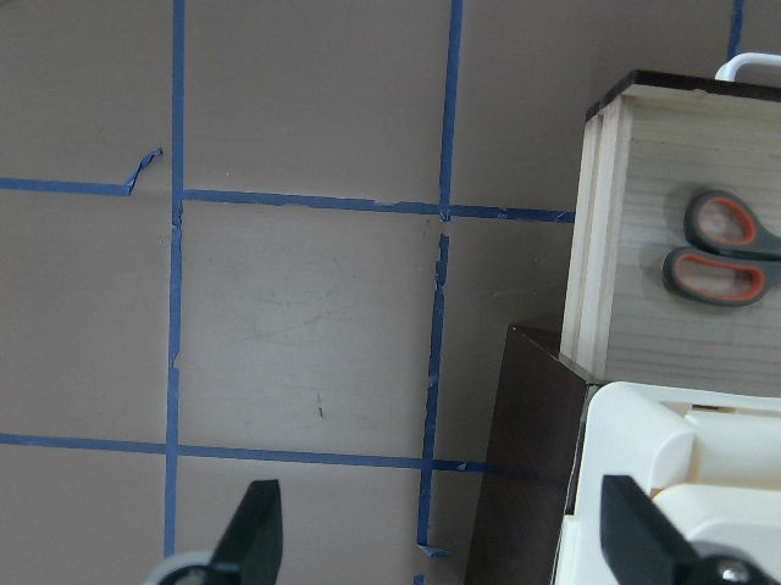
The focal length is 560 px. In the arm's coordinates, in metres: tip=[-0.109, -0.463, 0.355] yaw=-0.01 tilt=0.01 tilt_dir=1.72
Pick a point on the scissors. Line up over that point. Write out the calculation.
Scissors: at (730, 267)
Where the gripper would land: (408, 318)
Gap right in the picture ≈ 0.223 m
Gap up in the picture ≈ 0.051 m
Picture right, in the arm's axes = (cos(yaw), sin(yaw)) = (cos(-0.01), sin(-0.01)) = (1.000, -0.010)
Picture up, in the arm's axes = (-sin(yaw), cos(yaw)) = (0.010, 1.000)
Move = gap right × picture right + gap up × picture up = 0.223 × (1.000, -0.010) + 0.051 × (0.010, 1.000) = (0.224, 0.049) m
Target = tip + move = (-0.109, -0.463) + (0.224, 0.049) = (0.115, -0.414) m
Length of the move = √(0.224² + 0.049²) = 0.229 m
Lined up to begin with (within 0.02 m)? 0.229 ≥ 0.02, so no
